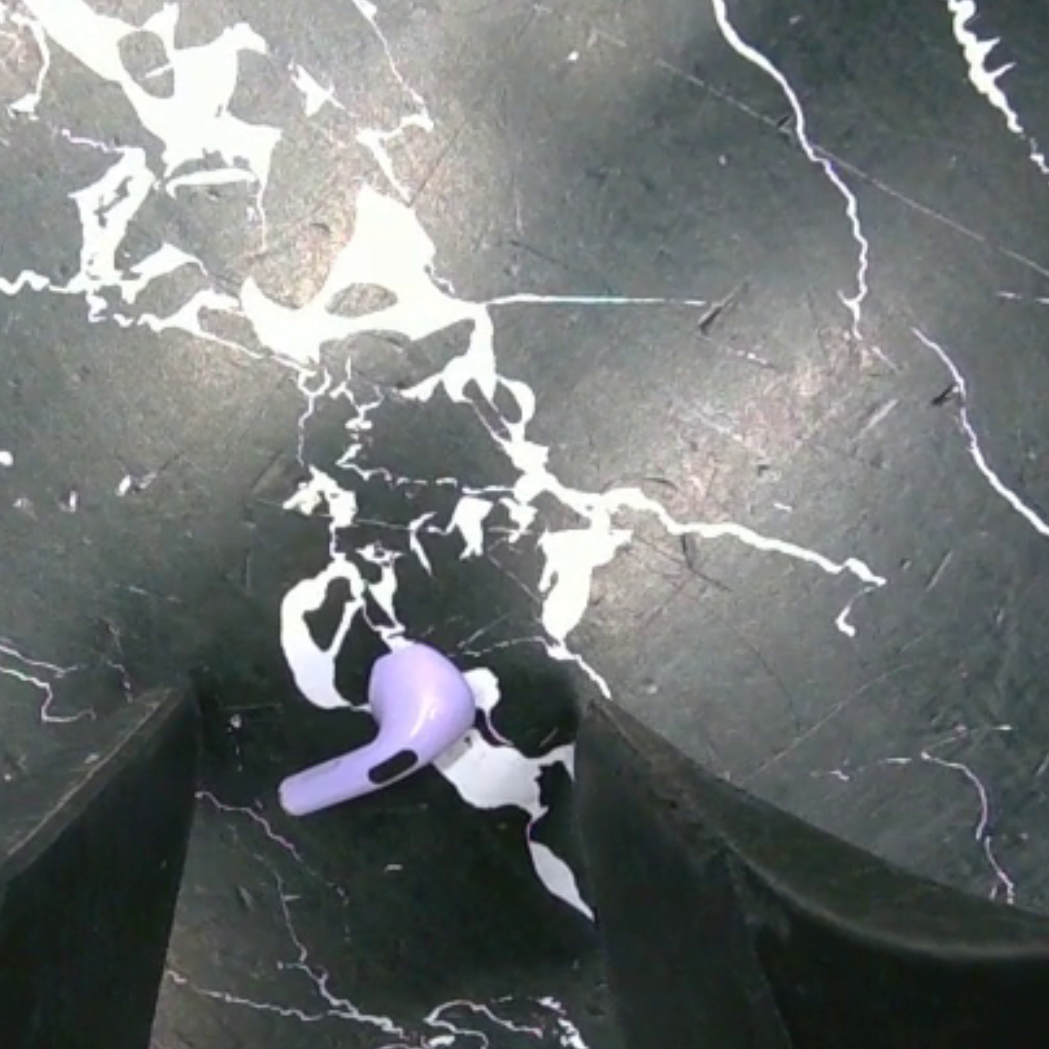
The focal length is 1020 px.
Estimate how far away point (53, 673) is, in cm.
15.1
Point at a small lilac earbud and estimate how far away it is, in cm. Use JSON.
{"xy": [421, 702], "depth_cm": 14.3}
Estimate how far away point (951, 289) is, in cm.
14.7
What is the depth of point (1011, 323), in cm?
14.8
